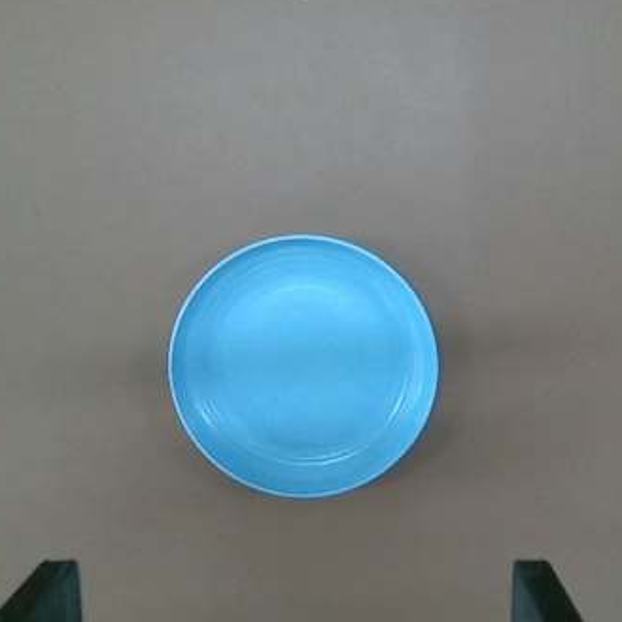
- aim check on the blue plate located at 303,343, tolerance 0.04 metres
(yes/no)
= yes
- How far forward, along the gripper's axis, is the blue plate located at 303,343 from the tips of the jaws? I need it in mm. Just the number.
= 388
